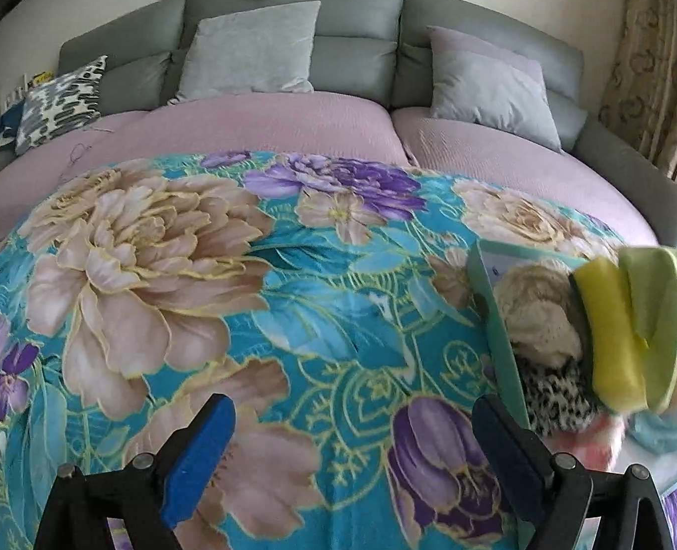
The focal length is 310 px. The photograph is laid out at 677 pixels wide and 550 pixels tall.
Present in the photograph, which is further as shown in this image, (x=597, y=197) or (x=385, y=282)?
(x=597, y=197)

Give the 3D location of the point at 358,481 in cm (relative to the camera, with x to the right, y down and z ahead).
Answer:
(1.0, 10.4, 13.0)

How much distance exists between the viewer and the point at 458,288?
233 mm

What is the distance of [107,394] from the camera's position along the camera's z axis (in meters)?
0.145

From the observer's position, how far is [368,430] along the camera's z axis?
0.151m

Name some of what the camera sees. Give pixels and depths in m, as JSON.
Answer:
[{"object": "floral blanket", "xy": [253, 319], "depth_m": 0.194}, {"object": "tray", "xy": [497, 328], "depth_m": 0.178}]

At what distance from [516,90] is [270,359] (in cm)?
92.3

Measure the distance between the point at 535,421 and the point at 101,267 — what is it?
13.64 inches

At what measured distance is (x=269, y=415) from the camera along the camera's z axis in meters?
0.151

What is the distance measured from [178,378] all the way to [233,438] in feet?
0.173

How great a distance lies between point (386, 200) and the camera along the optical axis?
0.319 metres

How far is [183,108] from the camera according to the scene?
607 mm

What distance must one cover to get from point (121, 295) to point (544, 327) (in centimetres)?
29.8

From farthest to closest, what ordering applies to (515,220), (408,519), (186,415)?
(515,220)
(186,415)
(408,519)

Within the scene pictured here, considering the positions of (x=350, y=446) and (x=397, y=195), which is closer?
(x=350, y=446)

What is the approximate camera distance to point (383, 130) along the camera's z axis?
575mm

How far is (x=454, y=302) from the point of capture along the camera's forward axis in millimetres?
222

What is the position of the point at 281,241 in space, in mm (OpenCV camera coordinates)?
(-48, -28, 254)
